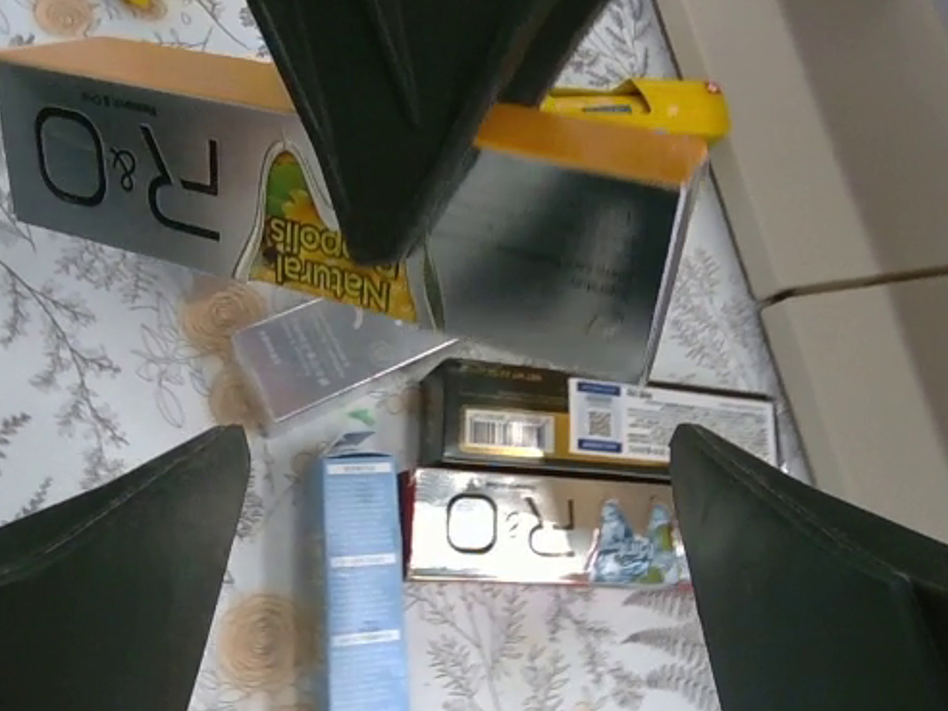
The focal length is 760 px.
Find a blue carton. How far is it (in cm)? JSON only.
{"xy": [367, 700], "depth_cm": 29.5}
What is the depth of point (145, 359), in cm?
33.9
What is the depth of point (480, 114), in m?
0.151
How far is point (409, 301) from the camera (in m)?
0.179
